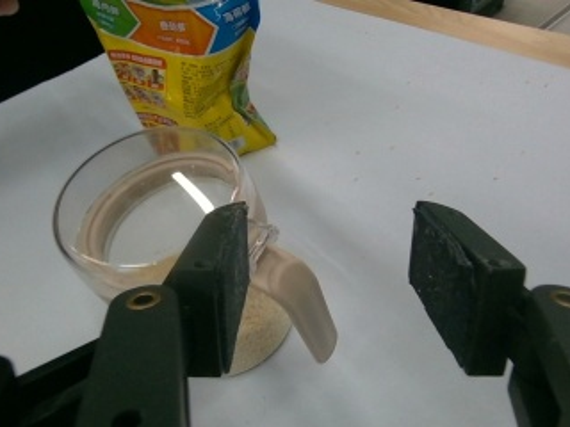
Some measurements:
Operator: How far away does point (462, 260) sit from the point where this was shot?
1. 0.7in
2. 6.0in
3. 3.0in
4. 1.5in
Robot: 3. 3.0in
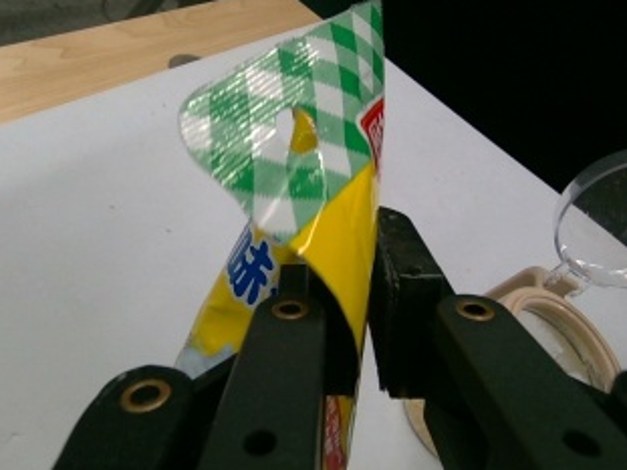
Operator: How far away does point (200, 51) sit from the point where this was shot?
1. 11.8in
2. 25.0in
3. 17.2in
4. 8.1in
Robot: 3. 17.2in
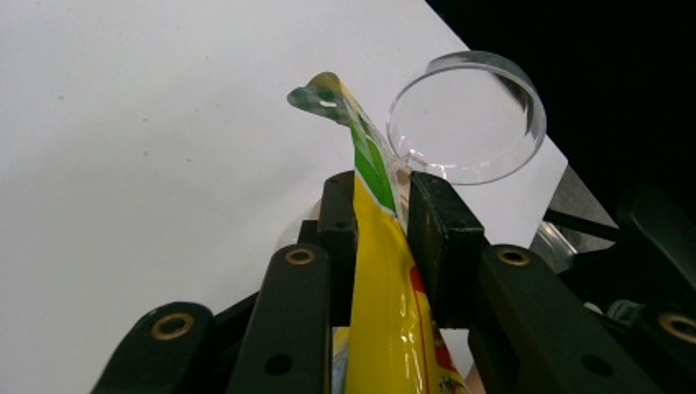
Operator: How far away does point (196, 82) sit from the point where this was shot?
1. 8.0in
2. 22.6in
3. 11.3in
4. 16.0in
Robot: 3. 11.3in
